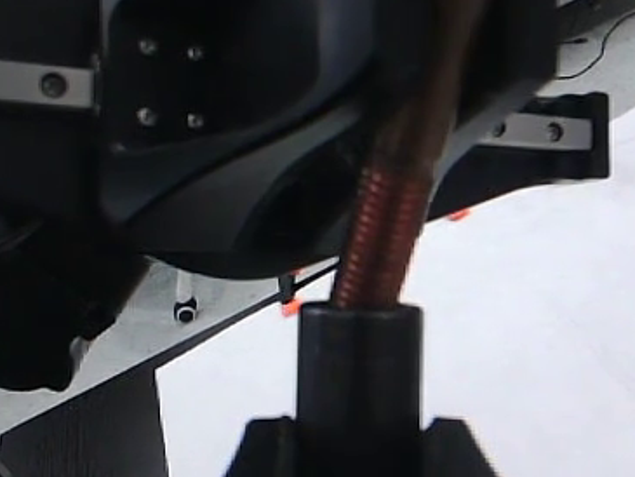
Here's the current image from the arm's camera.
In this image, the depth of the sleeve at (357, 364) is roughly 11.1 cm.
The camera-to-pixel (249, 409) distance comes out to 67.2 cm.
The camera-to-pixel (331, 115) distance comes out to 10.8 cm.
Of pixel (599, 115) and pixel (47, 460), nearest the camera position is pixel (599, 115).
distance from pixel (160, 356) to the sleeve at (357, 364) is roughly 70.4 cm
